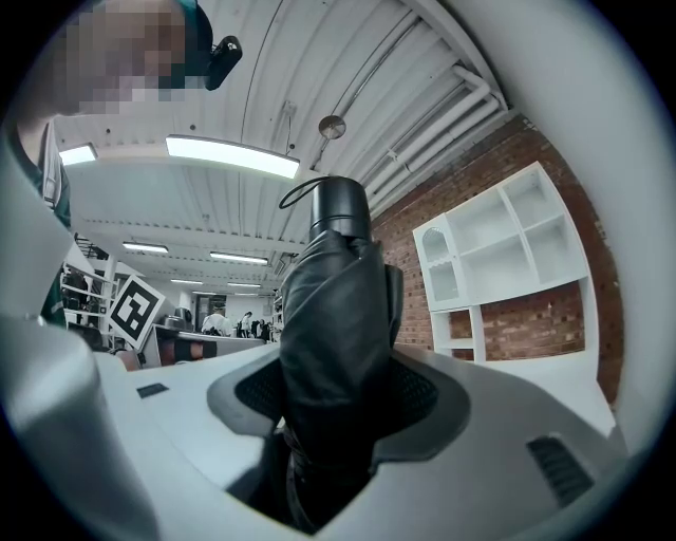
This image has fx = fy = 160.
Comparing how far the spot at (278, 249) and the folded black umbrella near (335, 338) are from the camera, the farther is the spot at (278, 249).
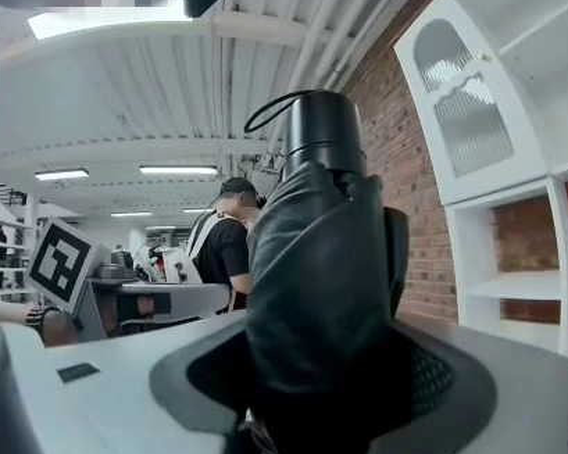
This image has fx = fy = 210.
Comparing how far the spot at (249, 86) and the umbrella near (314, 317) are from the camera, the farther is the spot at (249, 86).
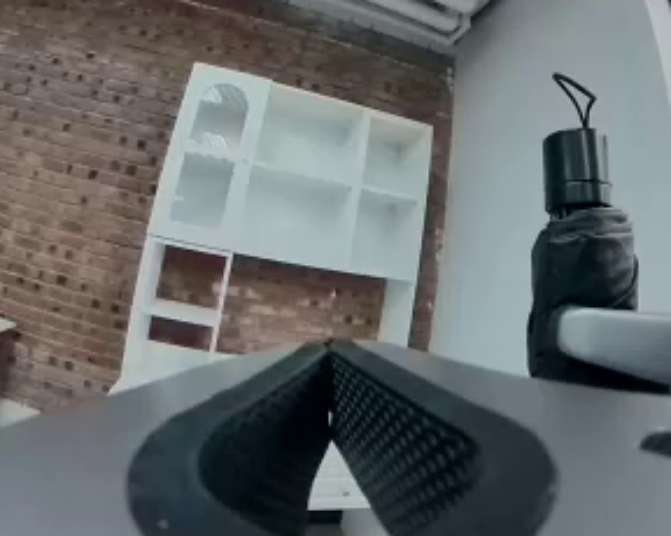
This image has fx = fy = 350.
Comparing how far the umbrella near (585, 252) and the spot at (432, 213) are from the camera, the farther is the spot at (432, 213).
